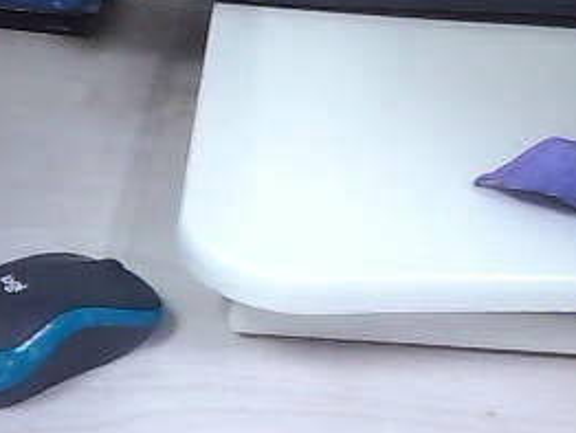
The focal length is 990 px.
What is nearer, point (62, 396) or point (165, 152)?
point (62, 396)

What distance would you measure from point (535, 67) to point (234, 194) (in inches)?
10.36

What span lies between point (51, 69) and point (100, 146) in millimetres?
119

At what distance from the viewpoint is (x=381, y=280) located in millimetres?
383

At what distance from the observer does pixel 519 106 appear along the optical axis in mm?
549

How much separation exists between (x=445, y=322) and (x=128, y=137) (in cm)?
25.4

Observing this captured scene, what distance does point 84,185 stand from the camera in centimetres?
53.4

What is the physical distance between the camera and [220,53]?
1.876ft

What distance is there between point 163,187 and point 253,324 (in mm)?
143

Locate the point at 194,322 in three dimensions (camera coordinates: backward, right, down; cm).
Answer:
(-43.8, -4.1, 4.6)

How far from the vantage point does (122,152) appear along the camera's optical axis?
1.877 ft

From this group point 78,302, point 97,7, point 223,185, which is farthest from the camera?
point 97,7

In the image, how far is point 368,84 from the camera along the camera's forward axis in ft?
1.82

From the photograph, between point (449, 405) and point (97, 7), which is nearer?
point (449, 405)

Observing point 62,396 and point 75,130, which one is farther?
point 75,130

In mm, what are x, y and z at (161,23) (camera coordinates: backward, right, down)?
(-764, -97, -149)

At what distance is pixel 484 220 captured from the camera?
429mm

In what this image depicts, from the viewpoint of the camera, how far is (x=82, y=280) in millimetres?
396

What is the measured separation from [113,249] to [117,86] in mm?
202

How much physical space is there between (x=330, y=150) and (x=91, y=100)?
0.21 m

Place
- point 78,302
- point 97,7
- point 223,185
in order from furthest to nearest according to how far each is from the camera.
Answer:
point 97,7 → point 223,185 → point 78,302

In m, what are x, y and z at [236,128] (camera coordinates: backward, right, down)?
(-0.484, -0.025, -0.043)

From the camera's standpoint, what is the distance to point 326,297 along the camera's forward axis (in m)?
0.38
